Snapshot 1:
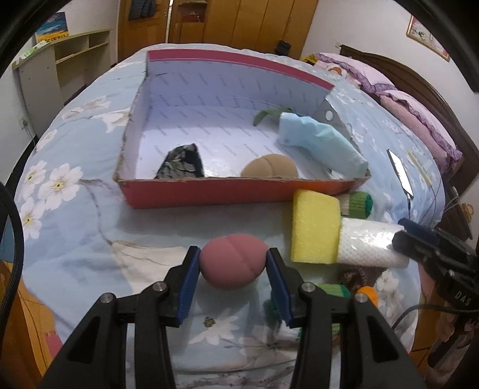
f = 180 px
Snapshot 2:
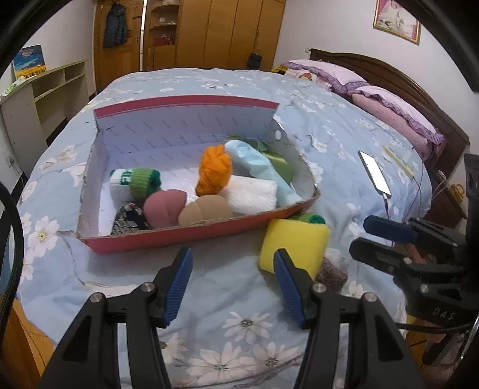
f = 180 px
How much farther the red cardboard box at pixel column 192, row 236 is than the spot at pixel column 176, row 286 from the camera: 0.10 meters.
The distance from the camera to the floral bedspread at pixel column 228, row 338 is 0.15 meters.
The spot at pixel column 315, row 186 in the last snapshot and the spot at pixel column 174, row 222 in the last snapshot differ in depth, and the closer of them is the spot at pixel column 174, row 222 in the last snapshot.
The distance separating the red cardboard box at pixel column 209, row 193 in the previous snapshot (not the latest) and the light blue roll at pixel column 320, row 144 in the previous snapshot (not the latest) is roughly 0.15 meters.
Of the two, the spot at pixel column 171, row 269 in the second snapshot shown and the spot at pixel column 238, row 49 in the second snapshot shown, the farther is the spot at pixel column 238, row 49 in the second snapshot shown.
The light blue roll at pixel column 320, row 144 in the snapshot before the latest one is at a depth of 0.19 meters.
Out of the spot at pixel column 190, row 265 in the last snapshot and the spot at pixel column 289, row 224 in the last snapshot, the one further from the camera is the spot at pixel column 289, row 224 in the last snapshot.
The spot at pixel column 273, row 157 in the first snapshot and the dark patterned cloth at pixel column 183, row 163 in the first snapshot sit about 0.08 meters from each other.
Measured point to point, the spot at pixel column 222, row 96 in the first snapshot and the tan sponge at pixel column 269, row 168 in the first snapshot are 0.15 meters apart.
